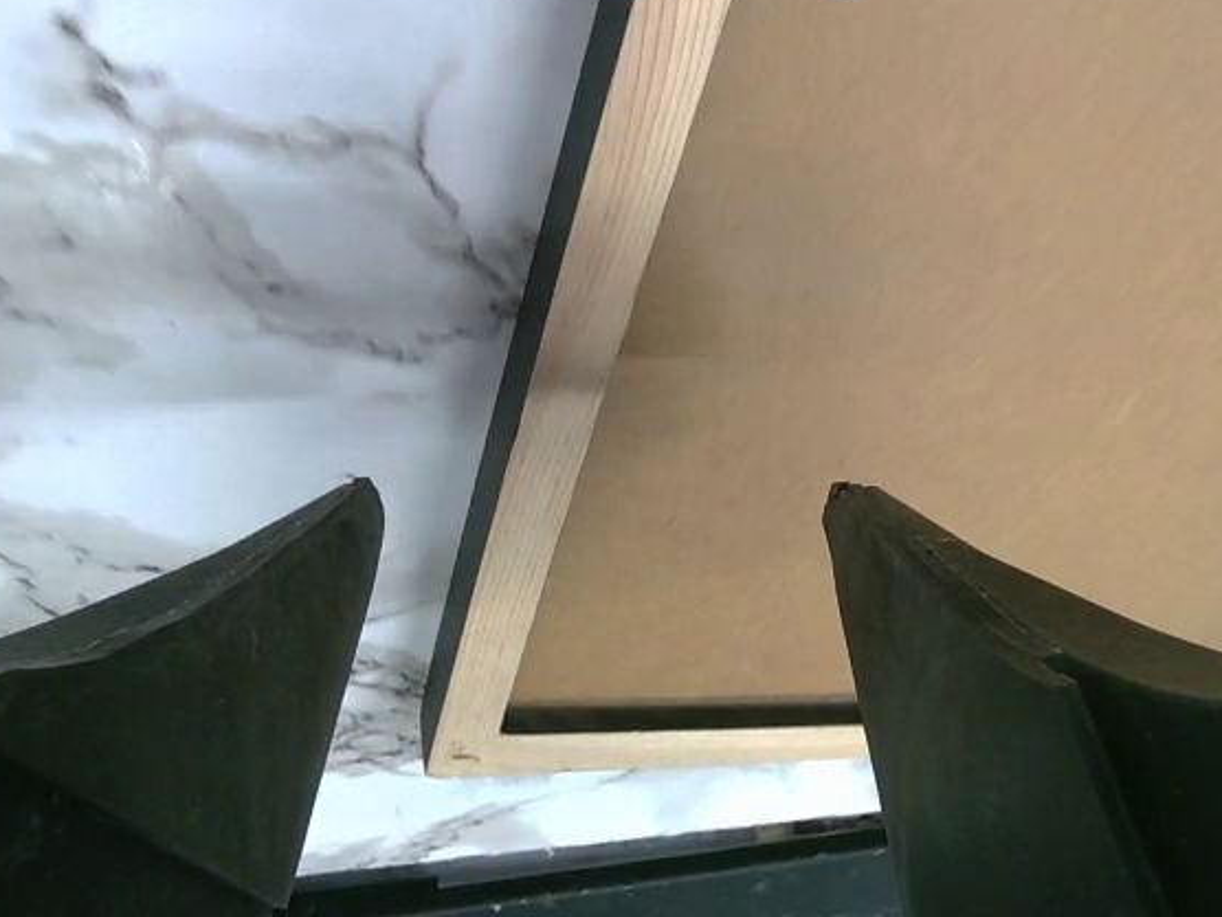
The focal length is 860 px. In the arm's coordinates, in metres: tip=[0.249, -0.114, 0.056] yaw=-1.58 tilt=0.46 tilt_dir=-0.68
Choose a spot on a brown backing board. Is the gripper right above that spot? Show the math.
Brown backing board: at (1001, 247)
Where the gripper would land: (580, 441)
Gap right in the image ≈ 0.099 m
Gap up in the image ≈ 0.026 m
Image right, in the arm's axes = (cos(yaw), sin(yaw)) = (cos(-1.58), sin(-1.58)) = (-0.009, -1.000)
Image up, in the arm's axes = (-sin(yaw), cos(yaw)) = (1.000, -0.009)
Move = gap right × image right + gap up × image up = 0.099 × (-0.009, -1.000) + 0.026 × (1.000, -0.009) = (0.025, -0.099) m
New position = tip + move = (0.249, -0.114) + (0.025, -0.099) = (0.274, -0.213) m
Length of the move = √(0.025² + (-0.099)²) = 0.102 m
Lined up (within 0.02 m)? 0.102 ≥ 0.02, so no
